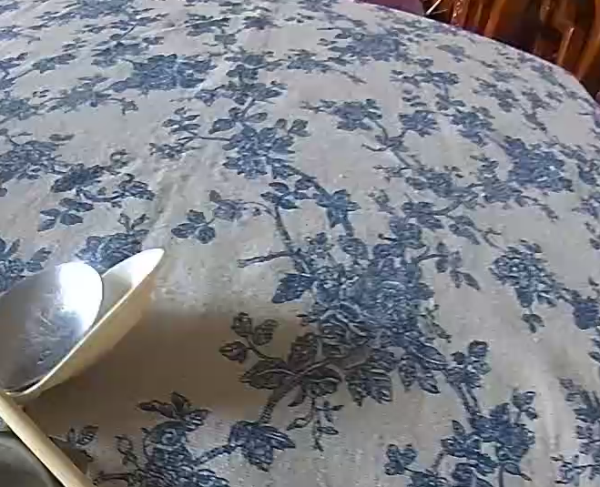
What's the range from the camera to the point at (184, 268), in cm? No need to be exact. 19 cm
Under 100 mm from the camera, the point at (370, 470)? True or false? False
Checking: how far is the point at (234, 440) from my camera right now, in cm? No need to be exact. 15 cm
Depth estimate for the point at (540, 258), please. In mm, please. 247 mm
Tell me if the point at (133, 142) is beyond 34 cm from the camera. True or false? False
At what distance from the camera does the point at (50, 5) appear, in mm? 441 mm
